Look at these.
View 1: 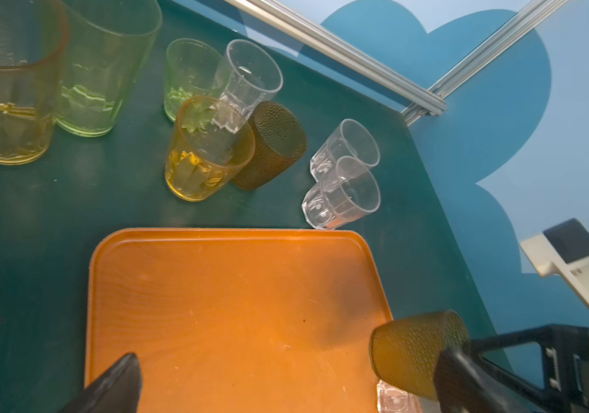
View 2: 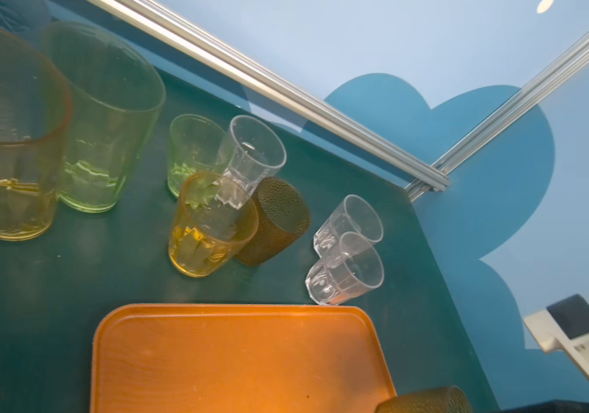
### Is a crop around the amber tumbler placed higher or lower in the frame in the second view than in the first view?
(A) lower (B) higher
A

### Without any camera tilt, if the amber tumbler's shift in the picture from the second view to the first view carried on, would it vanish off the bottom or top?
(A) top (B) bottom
A

